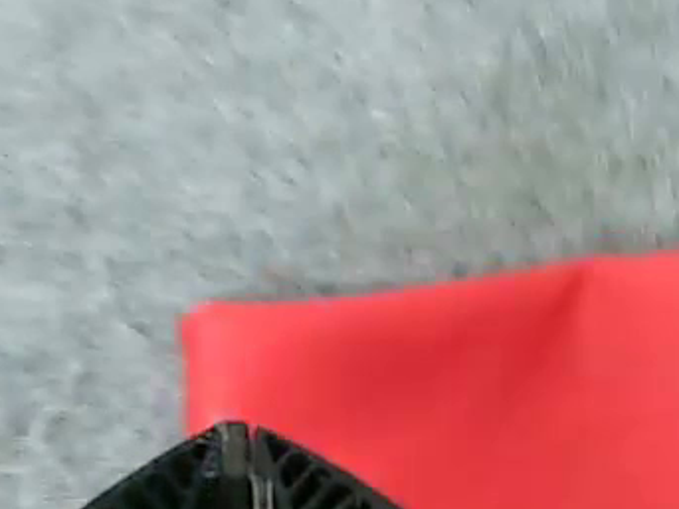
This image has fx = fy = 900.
Operator: Find the distance between the folded red fabric shirt seen at x=565, y=492 and the camera. (in cm) Return JSON.
Robot: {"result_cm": 21.0}
Operator: Please report the distance between the lens and the surface at x=117, y=333. (in cm) Return JSON.
Robot: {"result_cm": 21.0}
Operator: How far would I have to move to get from the surface at x=117, y=333 to the folded red fabric shirt seen at x=565, y=492 in a straight line, in cm? Return JSON.
Robot: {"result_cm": 11.1}
Operator: Give me the depth of the surface at x=672, y=175. (in cm) Return JSON.
Robot: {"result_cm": 24.6}
Operator: Does the gap between the lens and the surface at x=345, y=319 exceed 40cm? Return JSON.
Robot: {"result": false}
Operator: Range to the surface at x=430, y=44, in cm? Return JSON.
Robot: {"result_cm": 24.4}
Operator: Distance between the surface at x=345, y=319 and the surface at x=462, y=397 please
(in cm) Return JSON.
Robot: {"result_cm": 3.5}
